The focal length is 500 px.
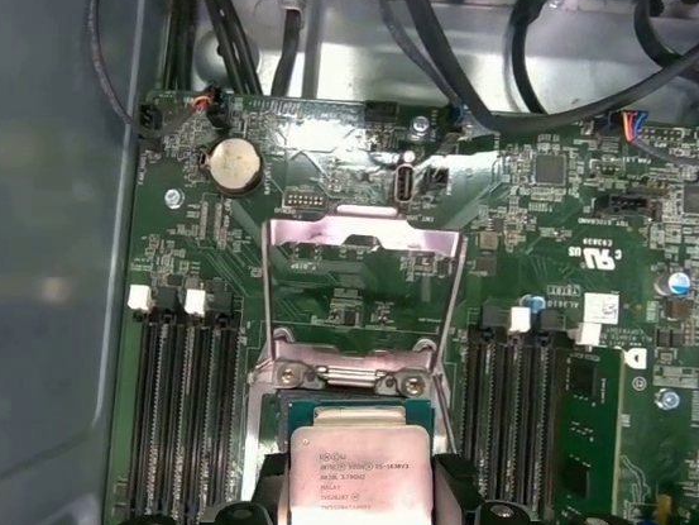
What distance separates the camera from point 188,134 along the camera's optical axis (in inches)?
7.85

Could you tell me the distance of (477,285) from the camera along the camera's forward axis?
0.638 ft

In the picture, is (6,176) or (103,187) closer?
(6,176)

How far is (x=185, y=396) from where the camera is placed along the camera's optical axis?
7.36 inches

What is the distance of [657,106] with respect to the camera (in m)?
0.215

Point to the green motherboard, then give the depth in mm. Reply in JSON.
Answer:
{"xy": [539, 227], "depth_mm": 197}

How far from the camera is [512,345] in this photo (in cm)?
18.8

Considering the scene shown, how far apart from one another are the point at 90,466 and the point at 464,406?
140 millimetres

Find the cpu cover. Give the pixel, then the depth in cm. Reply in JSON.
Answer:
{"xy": [362, 225], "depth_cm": 19.4}

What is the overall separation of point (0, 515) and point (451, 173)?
18.4cm

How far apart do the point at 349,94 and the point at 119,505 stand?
7.41 inches

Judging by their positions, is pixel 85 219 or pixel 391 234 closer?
pixel 85 219

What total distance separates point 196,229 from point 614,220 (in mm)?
163

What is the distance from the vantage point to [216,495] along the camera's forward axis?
7.23 inches

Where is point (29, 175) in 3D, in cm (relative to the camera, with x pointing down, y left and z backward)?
(-2.4, 8.8, -13.5)

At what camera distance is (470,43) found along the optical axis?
0.219 metres

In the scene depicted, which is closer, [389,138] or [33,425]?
[33,425]

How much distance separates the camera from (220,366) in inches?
7.42

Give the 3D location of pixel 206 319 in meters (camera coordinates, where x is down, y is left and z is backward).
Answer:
(0.022, 0.054, -0.188)
